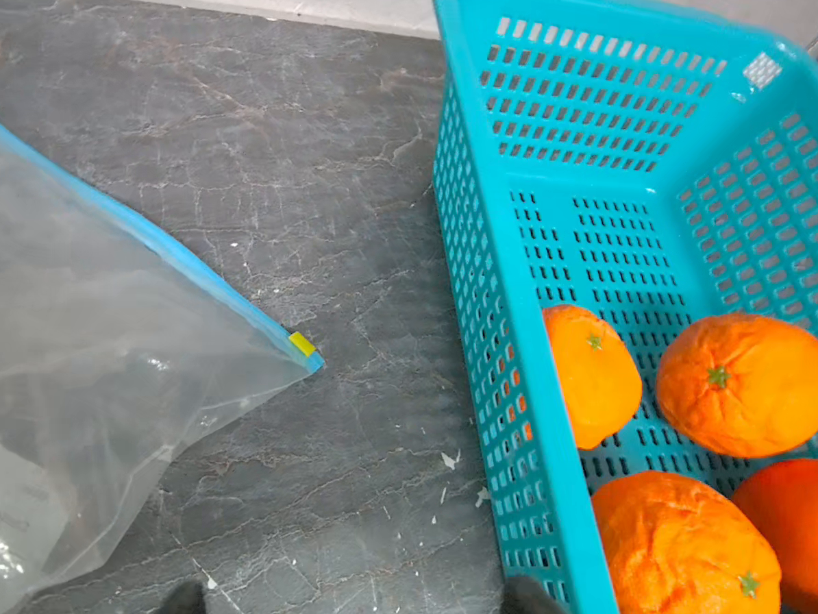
To close the horizontal gap between the orange located at <691, 561> and the gripper by moving only the gripper, should it be shifted left or right?
a: left b: right
b

When packing items in order from the camera's right side to its left side, would the gripper be packed before the orange located at <691, 561>?
a: yes b: no
b

Measured horizontally, which side edge of the photo is a shorter distance from the teal basket located at <664, 178>: left or right?
a: right b: left
a

Is the teal basket located at <664, 178> closest to the left or right edge of the photo?
a: right b: left
a

